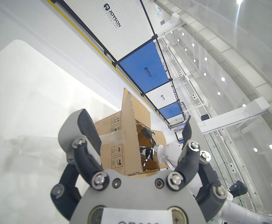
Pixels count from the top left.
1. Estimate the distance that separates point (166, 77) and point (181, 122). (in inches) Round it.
143 in
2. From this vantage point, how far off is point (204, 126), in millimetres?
5609 mm
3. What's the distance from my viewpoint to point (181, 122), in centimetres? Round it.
589 cm
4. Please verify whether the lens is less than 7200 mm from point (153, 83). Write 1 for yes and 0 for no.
1
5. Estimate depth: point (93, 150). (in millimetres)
85 mm
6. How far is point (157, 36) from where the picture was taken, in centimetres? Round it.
208 cm
